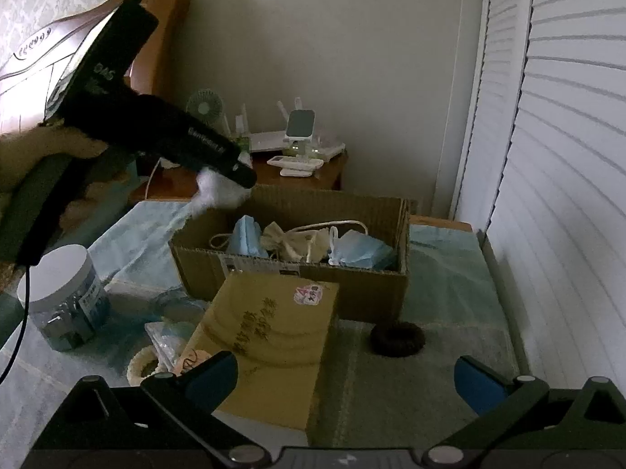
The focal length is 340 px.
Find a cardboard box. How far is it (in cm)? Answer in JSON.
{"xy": [274, 320], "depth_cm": 22.9}
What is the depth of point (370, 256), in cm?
31.4
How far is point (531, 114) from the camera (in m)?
0.32
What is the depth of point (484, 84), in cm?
66.6
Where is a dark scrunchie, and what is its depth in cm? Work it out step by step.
Pixel: (397, 338)
Edge pixels: (370, 339), (425, 339)
Size in pixels = 425 - 370 = 55 px
Actual size ≈ 4.7 cm
Distance = focal length * actual size / size in pixels = 340 * 4.7 / 55 = 29.1 cm
